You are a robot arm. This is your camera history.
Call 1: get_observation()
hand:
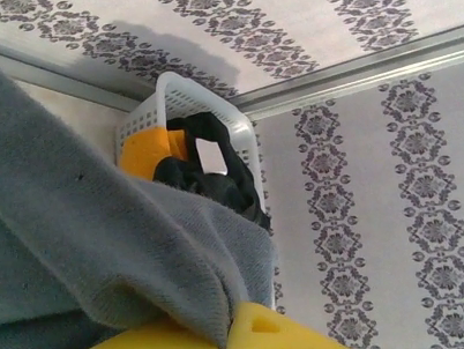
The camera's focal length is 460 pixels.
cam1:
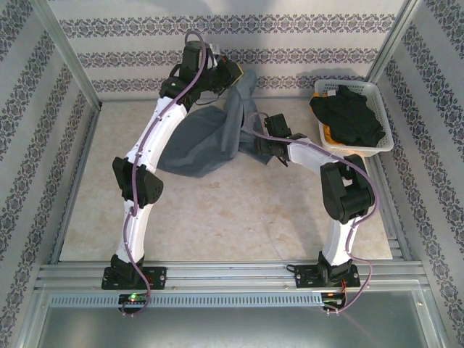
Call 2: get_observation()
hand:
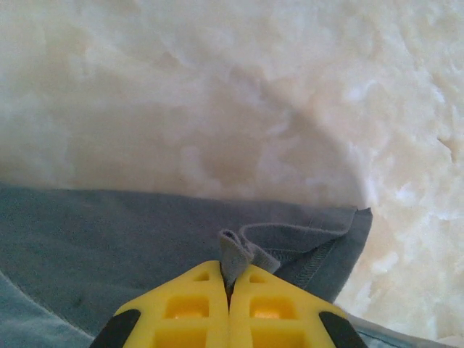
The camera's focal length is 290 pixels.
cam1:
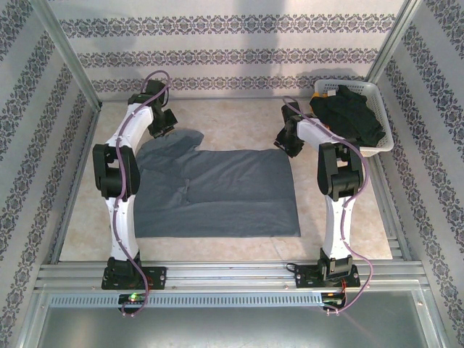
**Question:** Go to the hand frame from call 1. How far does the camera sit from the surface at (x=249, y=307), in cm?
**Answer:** The depth is 8.7cm.

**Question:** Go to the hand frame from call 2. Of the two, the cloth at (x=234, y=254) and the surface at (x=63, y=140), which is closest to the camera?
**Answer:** The cloth at (x=234, y=254) is closest.

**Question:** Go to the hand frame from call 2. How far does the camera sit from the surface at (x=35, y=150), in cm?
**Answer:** The depth is 15.5cm.

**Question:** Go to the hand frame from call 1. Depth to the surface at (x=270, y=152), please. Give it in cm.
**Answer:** Close to 73.5cm.

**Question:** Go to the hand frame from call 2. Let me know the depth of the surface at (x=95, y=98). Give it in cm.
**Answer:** The depth is 15.7cm.

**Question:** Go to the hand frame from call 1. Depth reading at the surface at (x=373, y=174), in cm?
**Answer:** 65.2cm, roughly.

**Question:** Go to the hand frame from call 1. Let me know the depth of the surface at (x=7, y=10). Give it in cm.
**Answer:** 41.5cm or so.

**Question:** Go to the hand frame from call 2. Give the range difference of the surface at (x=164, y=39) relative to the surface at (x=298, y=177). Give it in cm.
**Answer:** Roughly -3.5cm.

